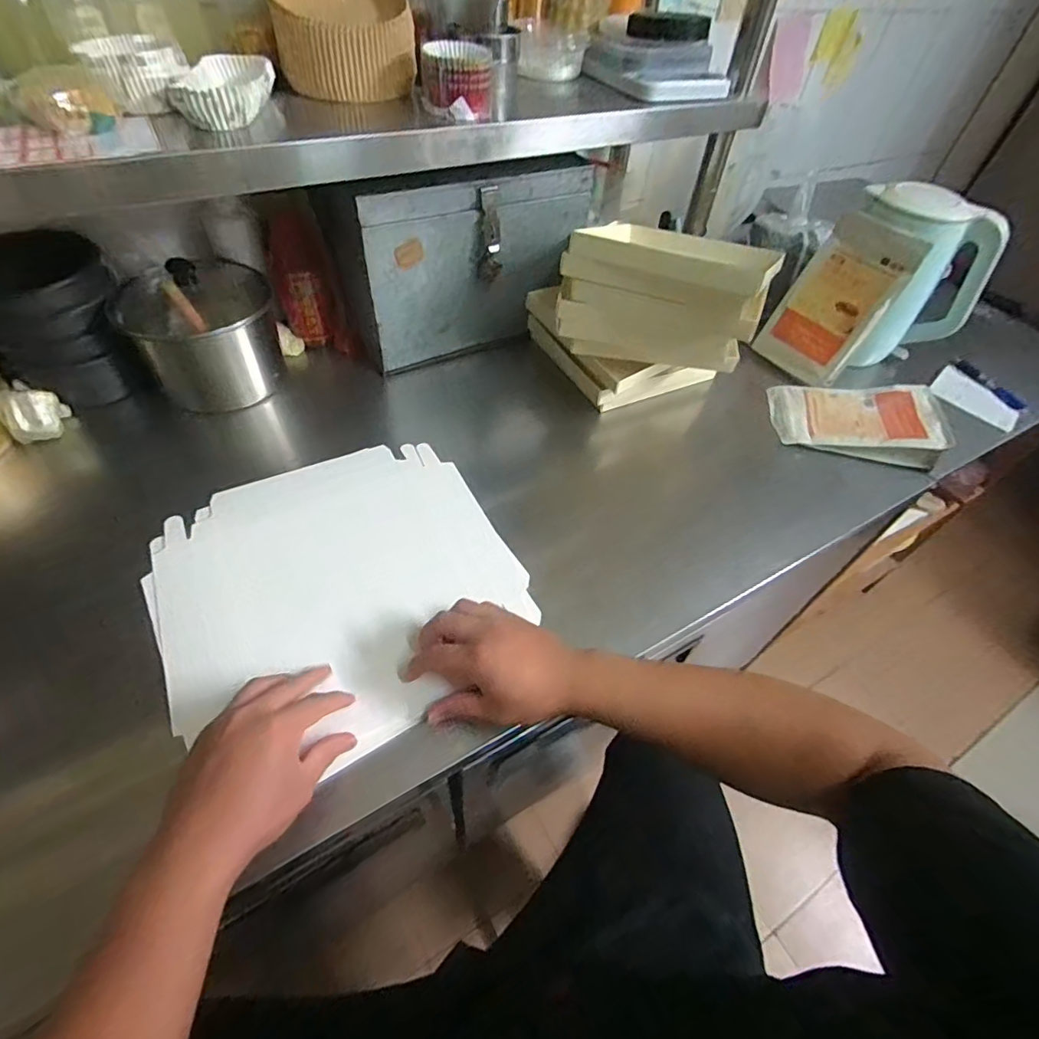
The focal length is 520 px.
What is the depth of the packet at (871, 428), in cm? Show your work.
Edge pixels: (773, 428), (949, 428)
True size ~ 26.2 cm
Apparent size = 949 - 773 = 176 px
Depth = focal length * true size / apparent size = 520 * 26.2 / 176 = 77.4 cm
